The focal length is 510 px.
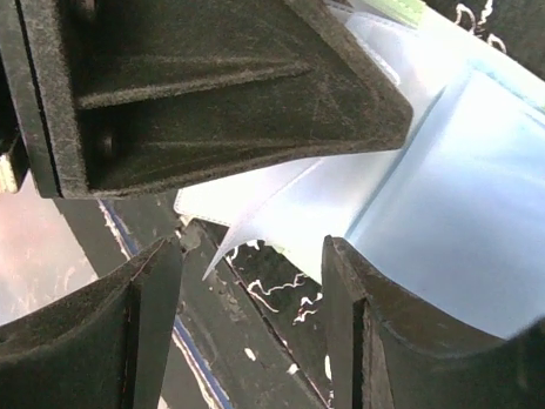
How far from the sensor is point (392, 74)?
5.97 inches

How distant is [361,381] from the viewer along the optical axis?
83 millimetres

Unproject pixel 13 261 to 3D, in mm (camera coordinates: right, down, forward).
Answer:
(-250, 55, 493)

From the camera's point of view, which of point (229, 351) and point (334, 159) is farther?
point (229, 351)

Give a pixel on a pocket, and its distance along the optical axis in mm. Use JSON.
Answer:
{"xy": [504, 216], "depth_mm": 139}

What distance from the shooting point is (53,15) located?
0.081 metres

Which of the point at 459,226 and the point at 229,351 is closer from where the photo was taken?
the point at 459,226

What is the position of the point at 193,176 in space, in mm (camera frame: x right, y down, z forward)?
(-18, -6, 114)

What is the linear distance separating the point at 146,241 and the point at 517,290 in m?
0.212

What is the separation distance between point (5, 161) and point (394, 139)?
8.6cm

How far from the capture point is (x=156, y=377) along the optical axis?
0.383 ft

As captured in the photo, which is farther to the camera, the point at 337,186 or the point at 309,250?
the point at 309,250

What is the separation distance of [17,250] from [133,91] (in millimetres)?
441

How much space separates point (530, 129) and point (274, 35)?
0.237ft

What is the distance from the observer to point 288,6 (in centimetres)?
9.9

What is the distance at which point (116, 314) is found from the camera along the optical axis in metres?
0.088

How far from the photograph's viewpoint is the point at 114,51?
0.103 metres

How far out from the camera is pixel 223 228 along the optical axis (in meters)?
0.241
